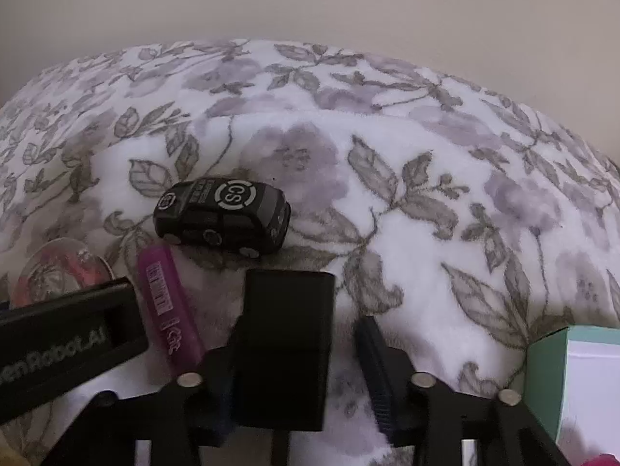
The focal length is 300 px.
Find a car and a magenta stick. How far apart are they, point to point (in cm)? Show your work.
Car: pixel (228, 213), depth ~ 12.8 cm
Magenta stick: pixel (172, 323), depth ~ 11.7 cm
Difference across the image ~ 5.3 cm
Depth difference = 12.8 - 11.7 = 1.1 cm
Total distance = sqrt(difference across the image**2 + depth difference**2) = sqrt(5.3**2 + 1.1**2) = 5.4 cm
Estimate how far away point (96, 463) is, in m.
0.04
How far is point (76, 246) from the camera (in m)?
0.12
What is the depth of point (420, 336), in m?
0.12
